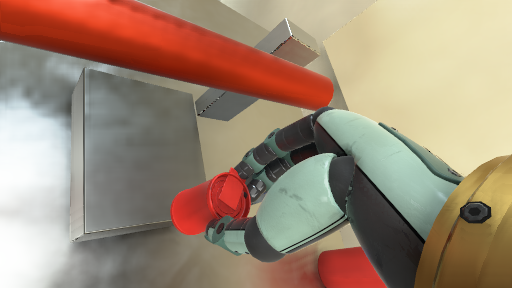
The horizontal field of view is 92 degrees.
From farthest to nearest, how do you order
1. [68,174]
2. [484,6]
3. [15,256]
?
[484,6], [68,174], [15,256]

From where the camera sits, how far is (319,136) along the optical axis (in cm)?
10.1

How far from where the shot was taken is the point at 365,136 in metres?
0.080

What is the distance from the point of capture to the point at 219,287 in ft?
1.093

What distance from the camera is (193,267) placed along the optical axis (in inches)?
12.58

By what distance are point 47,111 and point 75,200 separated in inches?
4.44

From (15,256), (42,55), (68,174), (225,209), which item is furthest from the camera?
(42,55)

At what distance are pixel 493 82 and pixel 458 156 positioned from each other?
0.205 m

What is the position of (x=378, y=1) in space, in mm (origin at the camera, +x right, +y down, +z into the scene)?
(425, -495, 862)

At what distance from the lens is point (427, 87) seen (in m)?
0.741

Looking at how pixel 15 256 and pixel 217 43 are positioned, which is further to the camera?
pixel 15 256

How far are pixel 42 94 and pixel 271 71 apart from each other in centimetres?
26.8

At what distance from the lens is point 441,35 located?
72.7 centimetres

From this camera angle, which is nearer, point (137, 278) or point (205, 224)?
point (205, 224)

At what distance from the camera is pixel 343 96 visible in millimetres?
926

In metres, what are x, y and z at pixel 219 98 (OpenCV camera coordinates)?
(-0.046, -0.057, 0.310)

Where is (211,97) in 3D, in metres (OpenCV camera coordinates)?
(-0.057, -0.060, 0.319)

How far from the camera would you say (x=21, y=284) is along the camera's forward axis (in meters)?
0.213

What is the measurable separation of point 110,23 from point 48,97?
23.6cm

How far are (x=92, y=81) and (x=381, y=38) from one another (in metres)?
0.887

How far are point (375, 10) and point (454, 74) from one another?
348 mm

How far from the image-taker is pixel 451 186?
0.184 feet

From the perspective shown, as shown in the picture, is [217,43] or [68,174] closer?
[217,43]
